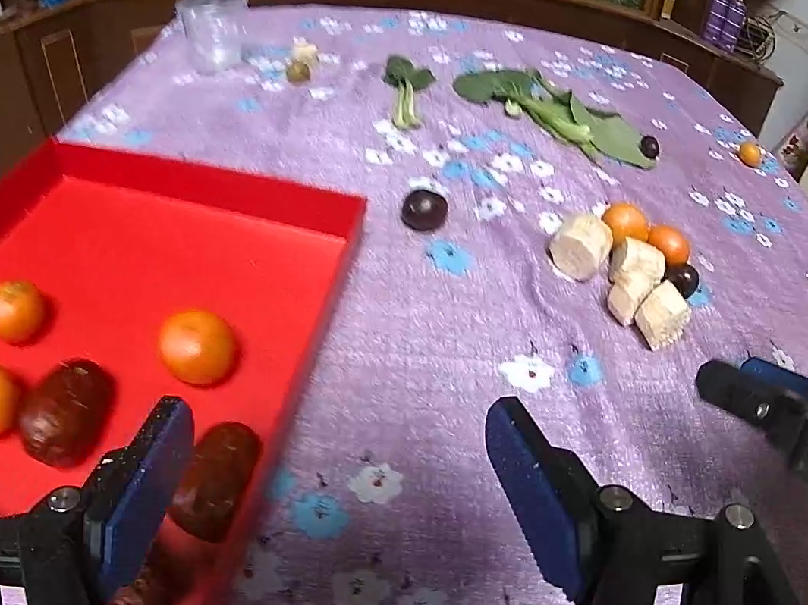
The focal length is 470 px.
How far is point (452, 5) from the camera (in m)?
1.152
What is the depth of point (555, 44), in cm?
59.1
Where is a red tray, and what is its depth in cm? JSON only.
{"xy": [124, 240], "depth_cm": 26.4}
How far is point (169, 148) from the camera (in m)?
0.356
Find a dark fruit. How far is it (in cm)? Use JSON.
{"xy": [424, 209], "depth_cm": 27.6}
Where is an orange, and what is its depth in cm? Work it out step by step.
Position in the image: (196, 346)
Edge pixels: (158, 347), (237, 347)
Size in pixels = 237 - 158 = 79 px
Physical size ≈ 3.4 cm
Depth = focal length · physical size / size in pixels = 470 · 3.4 / 79 = 20.2 cm
